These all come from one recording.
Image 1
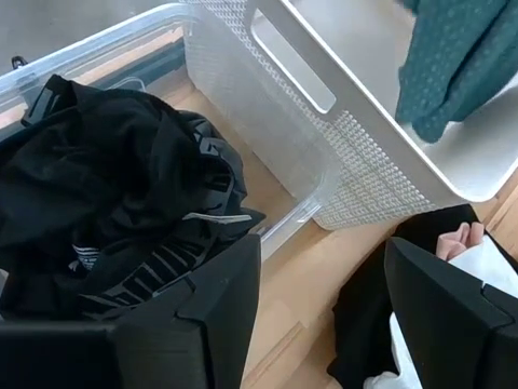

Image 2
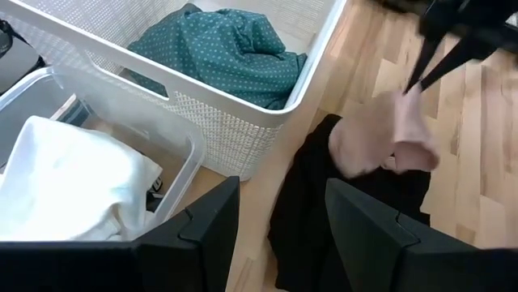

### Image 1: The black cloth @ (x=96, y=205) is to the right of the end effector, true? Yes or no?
no

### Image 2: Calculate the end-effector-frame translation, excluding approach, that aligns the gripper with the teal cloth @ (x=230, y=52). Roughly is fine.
51 mm left; 55 mm up

